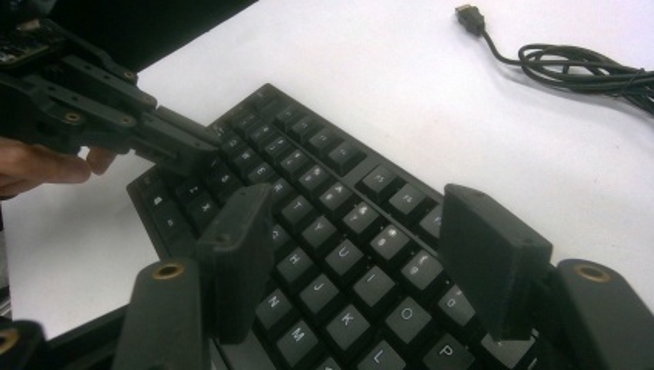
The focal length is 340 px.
* **nearest to cam (point (500, 338)|point (568, 154)):** point (500, 338)
* **measured depth of point (352, 94) (centimeters):** 24.9
* **point (232, 316) depth from viewpoint (centimeters):** 6.9
* **camera depth of point (358, 207) (centimeters):** 16.2
